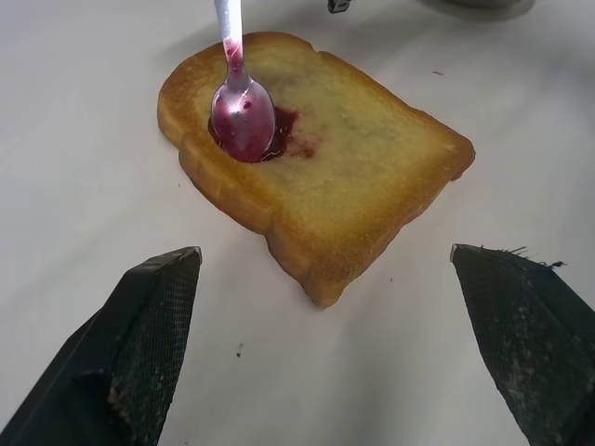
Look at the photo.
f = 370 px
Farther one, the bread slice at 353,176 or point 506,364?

I think the bread slice at 353,176.

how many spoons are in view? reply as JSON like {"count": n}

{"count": 1}

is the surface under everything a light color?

yes, it's whitish

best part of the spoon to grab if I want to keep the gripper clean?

upper end of the handle

